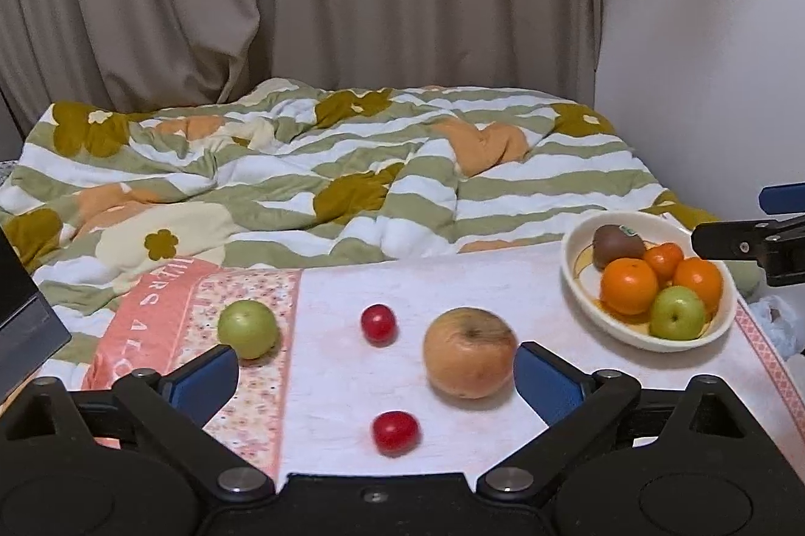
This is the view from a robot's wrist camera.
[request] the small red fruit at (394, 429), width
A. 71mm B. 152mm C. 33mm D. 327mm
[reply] C. 33mm
